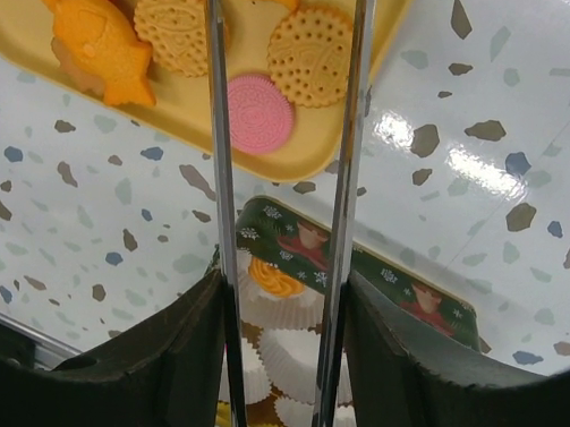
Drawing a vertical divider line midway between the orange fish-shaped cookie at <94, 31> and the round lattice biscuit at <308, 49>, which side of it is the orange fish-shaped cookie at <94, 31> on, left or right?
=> left
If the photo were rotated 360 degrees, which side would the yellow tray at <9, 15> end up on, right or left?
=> left
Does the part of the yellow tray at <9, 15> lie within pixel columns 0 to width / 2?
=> yes
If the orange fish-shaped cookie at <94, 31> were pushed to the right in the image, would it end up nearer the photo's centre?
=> yes
